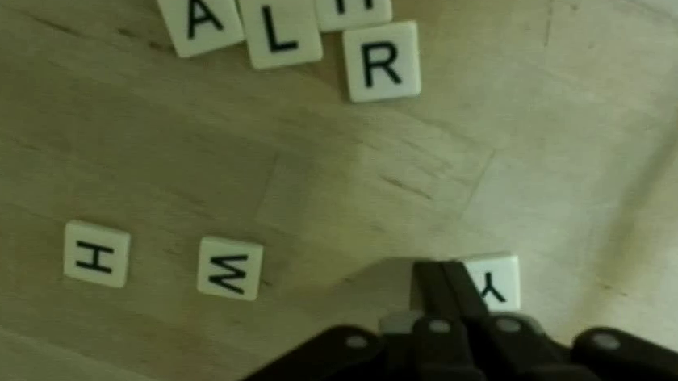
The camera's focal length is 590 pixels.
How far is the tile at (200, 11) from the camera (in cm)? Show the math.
Physical span ≈ 1.8 cm
Opposite edges: (165, 22), (234, 1)
Apparent span = sqrt((234 - 165)^2 + (22 - 1)^2) = 72 px
Depth = focal length * physical span / apparent span = 590 * 1.8 / 72 = 14.8 cm
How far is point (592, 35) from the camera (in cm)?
15.0
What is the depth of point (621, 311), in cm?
18.4
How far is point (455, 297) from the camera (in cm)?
14.3
